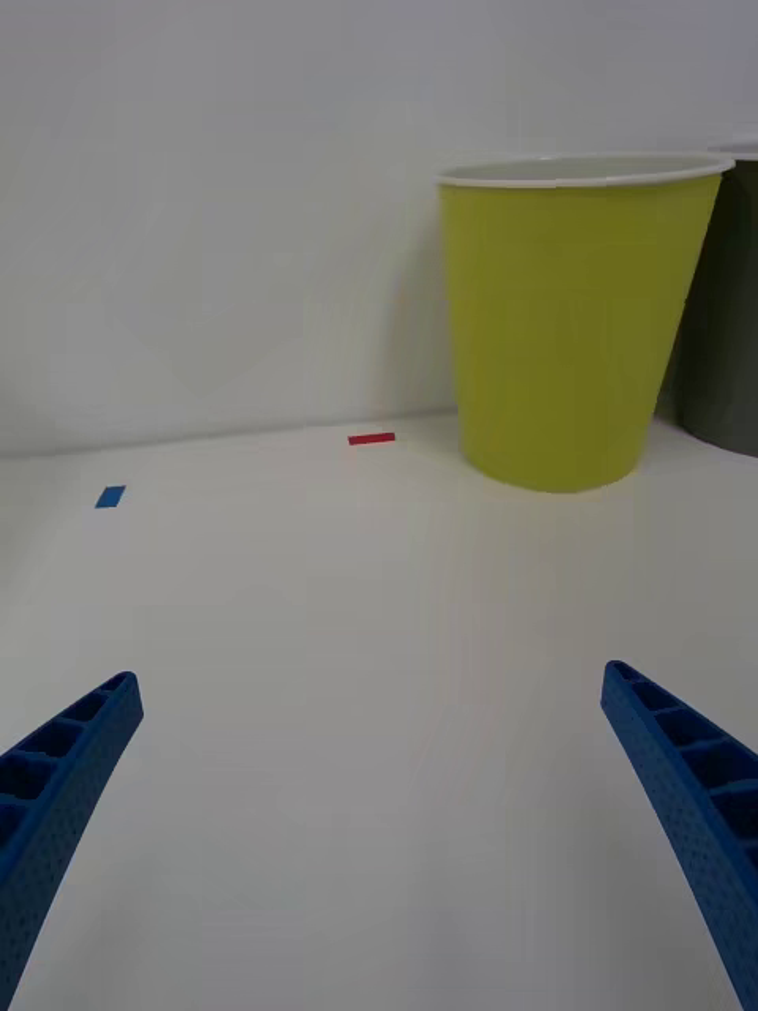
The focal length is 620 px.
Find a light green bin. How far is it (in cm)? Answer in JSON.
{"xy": [570, 318], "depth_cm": 42.0}
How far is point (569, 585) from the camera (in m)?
0.403
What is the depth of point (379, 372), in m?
0.622
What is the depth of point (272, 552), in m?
0.460
